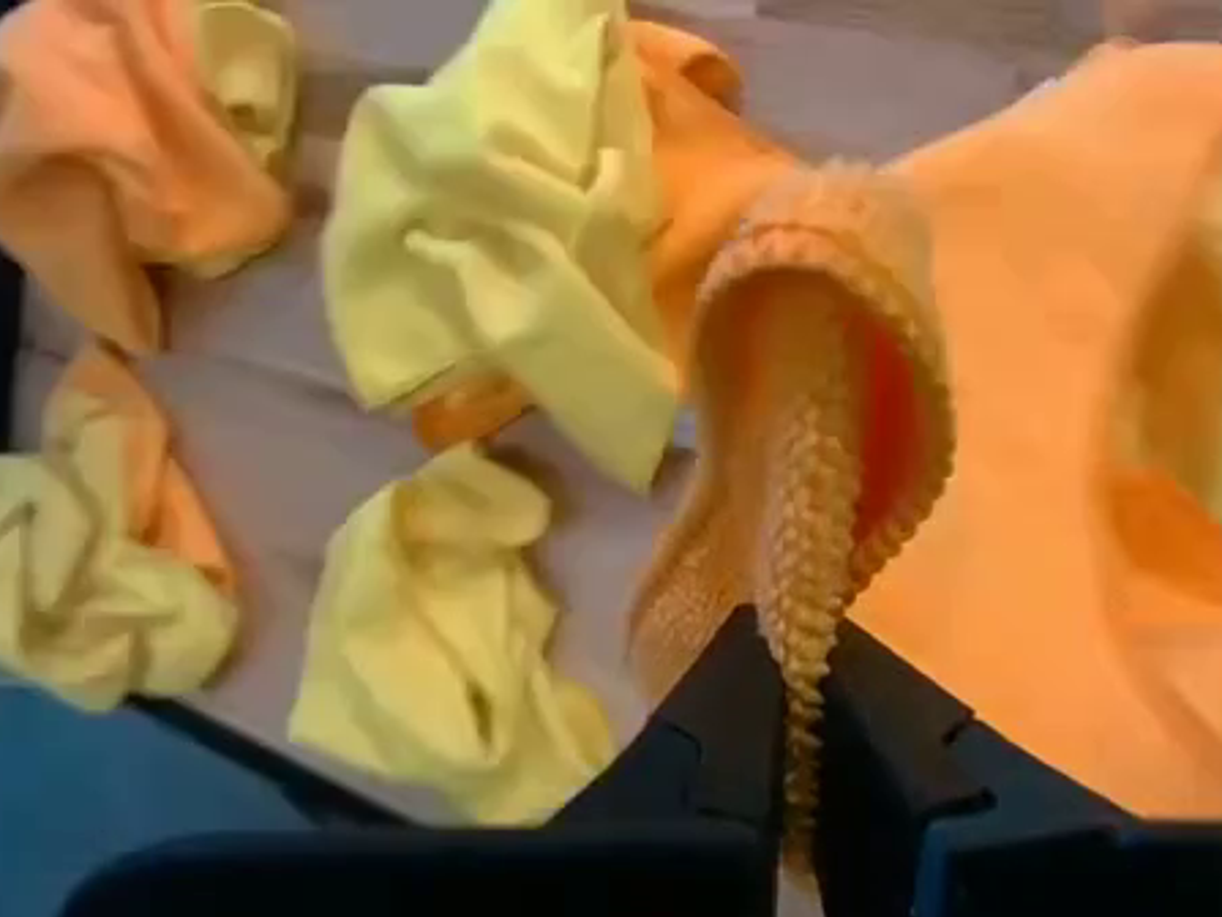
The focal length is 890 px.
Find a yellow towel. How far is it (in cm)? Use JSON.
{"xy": [437, 705], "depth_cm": 43.6}
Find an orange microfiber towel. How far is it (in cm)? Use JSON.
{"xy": [124, 181], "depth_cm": 44.8}
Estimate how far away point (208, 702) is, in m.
0.559
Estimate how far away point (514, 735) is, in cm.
44.1
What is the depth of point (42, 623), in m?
0.509
